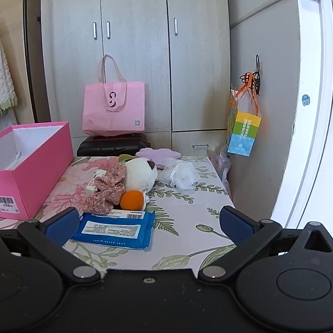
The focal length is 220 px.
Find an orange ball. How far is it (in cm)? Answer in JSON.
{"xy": [132, 199], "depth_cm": 36.6}
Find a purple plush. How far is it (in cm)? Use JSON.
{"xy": [160, 154], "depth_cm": 54.8}
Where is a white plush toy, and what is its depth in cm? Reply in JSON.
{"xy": [141, 176], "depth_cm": 40.1}
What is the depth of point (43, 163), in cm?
41.7
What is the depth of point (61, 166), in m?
0.520
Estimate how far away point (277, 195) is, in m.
0.690
